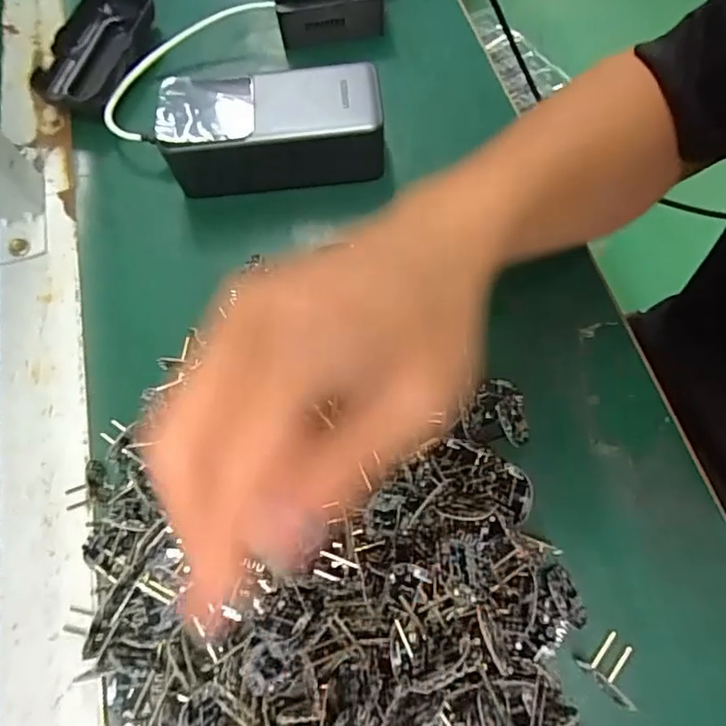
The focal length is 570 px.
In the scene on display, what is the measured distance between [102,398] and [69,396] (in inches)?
0.73

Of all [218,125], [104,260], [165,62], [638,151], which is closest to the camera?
[638,151]

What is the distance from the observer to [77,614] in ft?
0.931

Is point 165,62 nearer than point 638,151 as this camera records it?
No

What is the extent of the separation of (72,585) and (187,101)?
0.844 ft

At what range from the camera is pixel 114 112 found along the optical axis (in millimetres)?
353

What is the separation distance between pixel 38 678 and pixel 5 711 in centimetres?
1.7

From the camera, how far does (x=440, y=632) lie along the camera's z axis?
0.235 m

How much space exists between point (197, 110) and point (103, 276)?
11.4 centimetres

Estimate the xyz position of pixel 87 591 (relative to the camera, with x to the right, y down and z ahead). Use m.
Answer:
(-0.131, 0.105, 0.287)

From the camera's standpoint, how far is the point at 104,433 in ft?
1.013

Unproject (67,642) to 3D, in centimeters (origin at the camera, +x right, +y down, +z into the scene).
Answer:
(-13.7, 12.5, 28.1)

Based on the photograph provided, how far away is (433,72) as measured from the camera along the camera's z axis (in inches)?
14.75

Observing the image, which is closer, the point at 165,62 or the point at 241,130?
the point at 241,130

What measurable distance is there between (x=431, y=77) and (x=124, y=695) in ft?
1.278

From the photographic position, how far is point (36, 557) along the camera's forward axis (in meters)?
0.292

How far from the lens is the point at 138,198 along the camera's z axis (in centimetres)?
34.7

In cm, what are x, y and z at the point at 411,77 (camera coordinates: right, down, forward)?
(3.4, -20.2, 37.4)

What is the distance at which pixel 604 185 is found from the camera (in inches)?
10.57

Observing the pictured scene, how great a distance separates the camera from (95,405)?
0.315 metres

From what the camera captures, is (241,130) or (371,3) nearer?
(241,130)

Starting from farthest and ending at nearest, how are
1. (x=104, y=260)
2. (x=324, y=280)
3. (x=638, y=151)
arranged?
1. (x=104, y=260)
2. (x=638, y=151)
3. (x=324, y=280)

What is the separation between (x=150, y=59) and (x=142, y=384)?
228 millimetres
